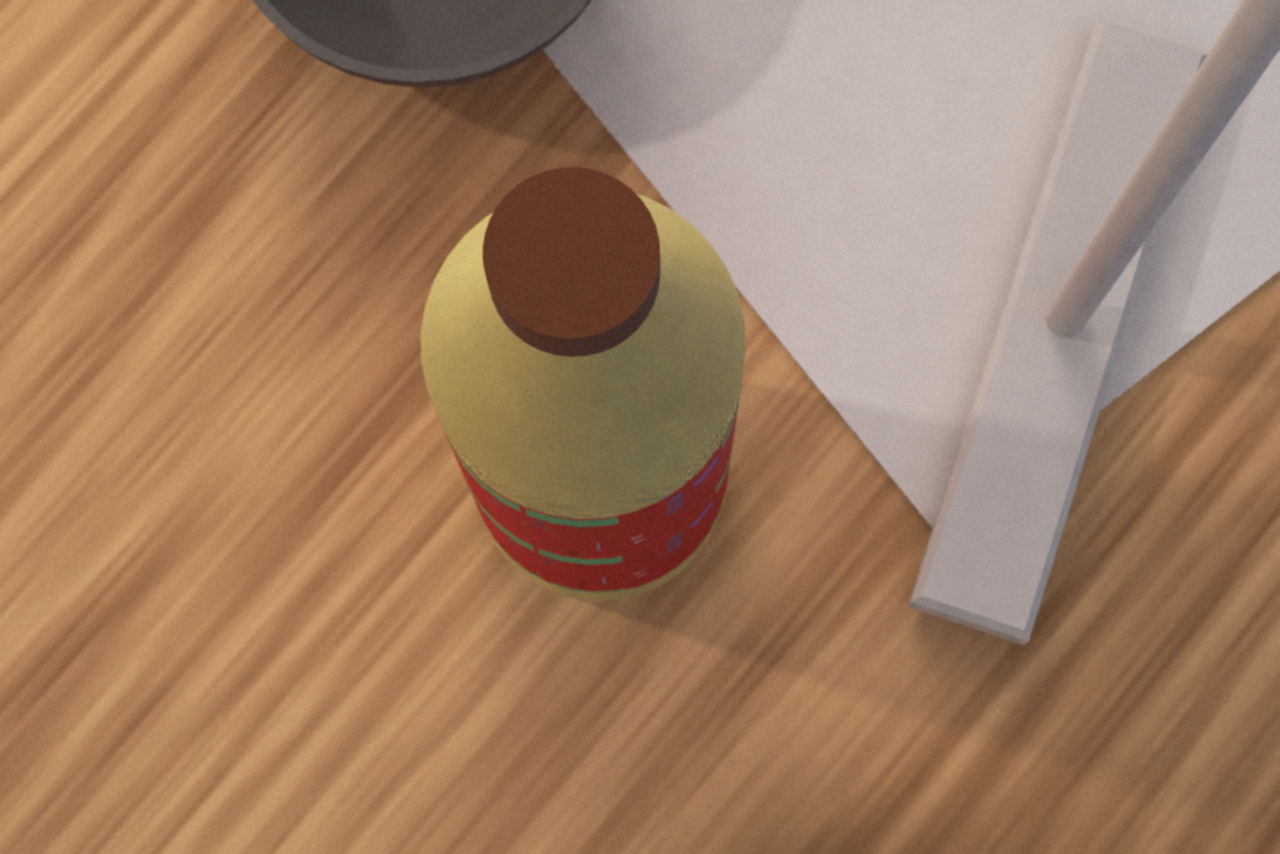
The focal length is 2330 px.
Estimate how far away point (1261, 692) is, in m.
0.575
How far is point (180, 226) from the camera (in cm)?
60.3
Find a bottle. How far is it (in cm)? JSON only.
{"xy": [588, 381], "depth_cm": 41.5}
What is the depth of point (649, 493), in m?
0.452
